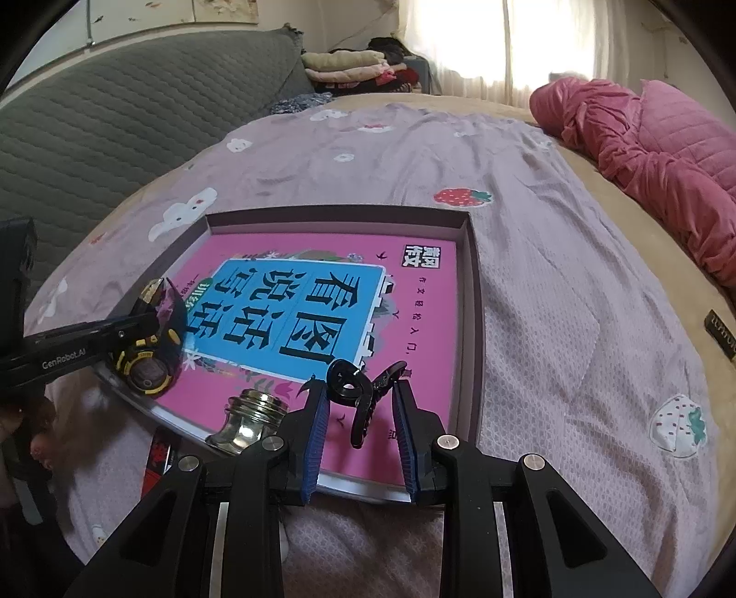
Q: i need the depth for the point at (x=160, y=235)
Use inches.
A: 14
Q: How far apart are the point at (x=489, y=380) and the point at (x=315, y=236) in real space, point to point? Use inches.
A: 8
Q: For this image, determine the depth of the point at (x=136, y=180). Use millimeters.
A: 569
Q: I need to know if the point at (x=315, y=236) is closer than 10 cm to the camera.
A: No.
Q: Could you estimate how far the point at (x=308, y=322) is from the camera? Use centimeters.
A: 20
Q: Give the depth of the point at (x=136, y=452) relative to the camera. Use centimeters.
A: 14
